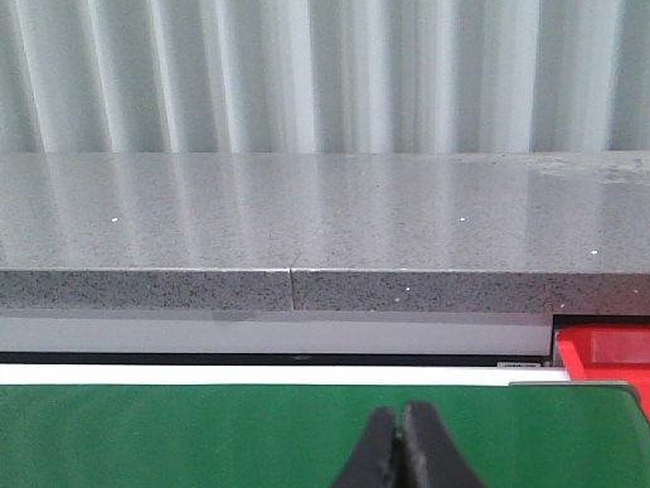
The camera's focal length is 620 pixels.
**Question:** Should someone behind the camera, looking the same way, grab the green conveyor belt @ (124,477) with their right or left hand if they want to reach across their body?
**Answer:** Right.

**Question:** If this photo were rotated 90 degrees clockwise, would the green conveyor belt @ (124,477) end up nearer the bottom or top?
**Answer:** Top.

